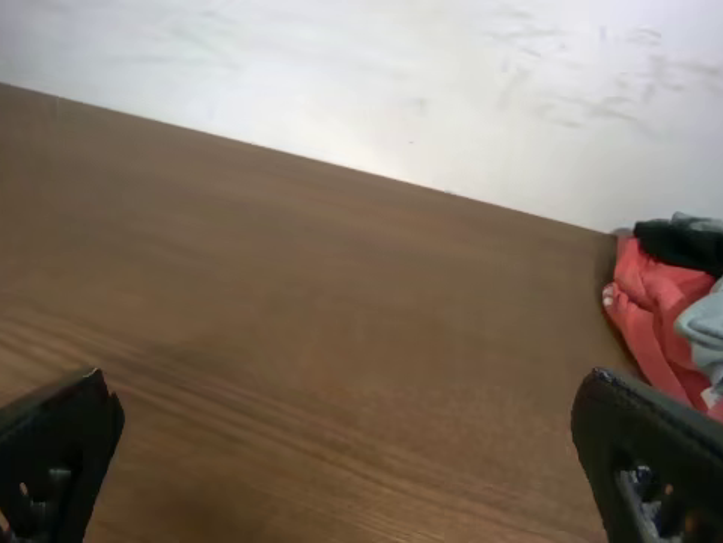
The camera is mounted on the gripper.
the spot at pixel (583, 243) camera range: 56.7 cm
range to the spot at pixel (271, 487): 25.9 cm
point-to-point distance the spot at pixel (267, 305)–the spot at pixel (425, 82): 33.4 cm
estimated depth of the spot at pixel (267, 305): 38.3 cm
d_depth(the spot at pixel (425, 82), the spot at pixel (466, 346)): 17.6 cm
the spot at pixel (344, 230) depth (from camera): 50.1 cm
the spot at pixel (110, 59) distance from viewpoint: 63.5 cm
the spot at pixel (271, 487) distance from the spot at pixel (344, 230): 29.1 cm
